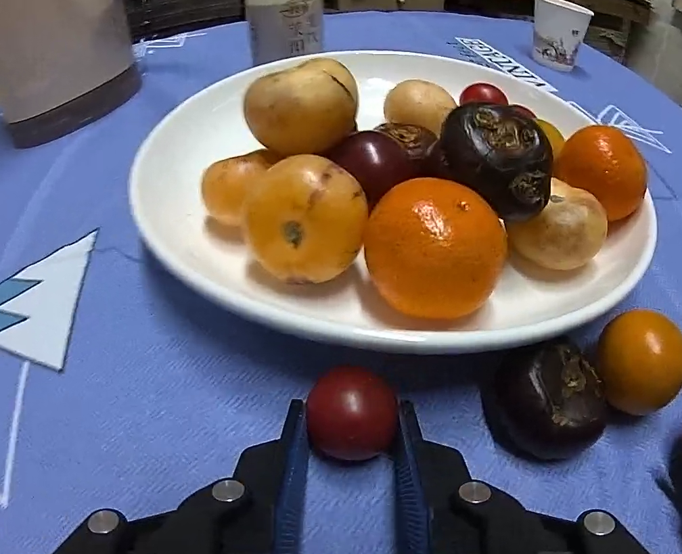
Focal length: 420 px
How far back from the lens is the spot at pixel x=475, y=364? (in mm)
141 mm
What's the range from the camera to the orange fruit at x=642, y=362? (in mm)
106 mm
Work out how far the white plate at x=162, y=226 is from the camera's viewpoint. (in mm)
149 mm
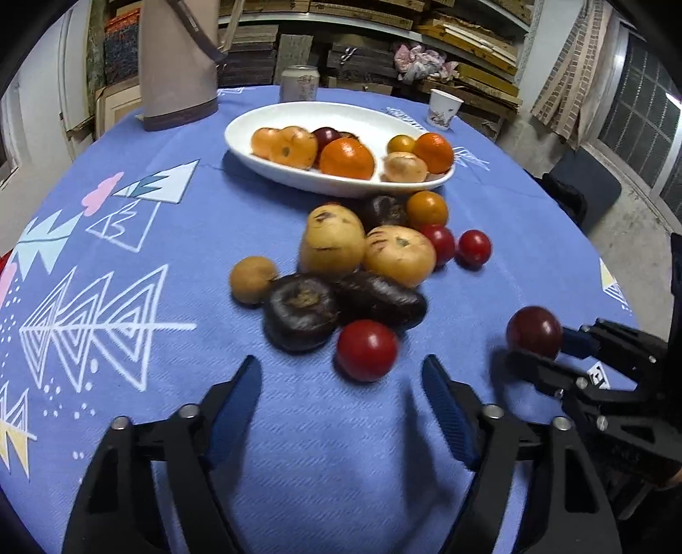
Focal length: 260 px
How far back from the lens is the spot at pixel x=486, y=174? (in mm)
345 mm
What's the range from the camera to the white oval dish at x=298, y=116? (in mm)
309 mm
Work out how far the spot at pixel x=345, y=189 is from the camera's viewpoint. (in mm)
186 mm
